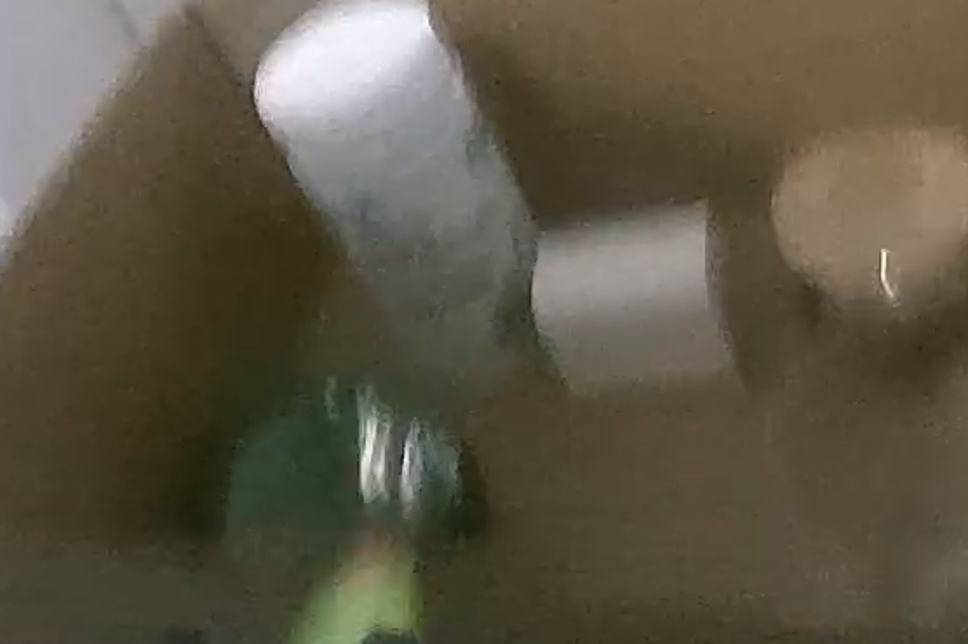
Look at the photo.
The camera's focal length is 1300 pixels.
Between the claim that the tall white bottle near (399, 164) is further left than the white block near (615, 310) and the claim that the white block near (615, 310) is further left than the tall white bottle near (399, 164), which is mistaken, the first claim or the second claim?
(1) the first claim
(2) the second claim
2
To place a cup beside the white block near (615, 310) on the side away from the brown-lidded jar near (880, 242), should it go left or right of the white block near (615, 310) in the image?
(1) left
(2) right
1
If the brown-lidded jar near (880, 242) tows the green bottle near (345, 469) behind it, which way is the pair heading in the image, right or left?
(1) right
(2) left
1
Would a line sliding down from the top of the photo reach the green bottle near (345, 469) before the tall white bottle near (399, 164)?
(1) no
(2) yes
1
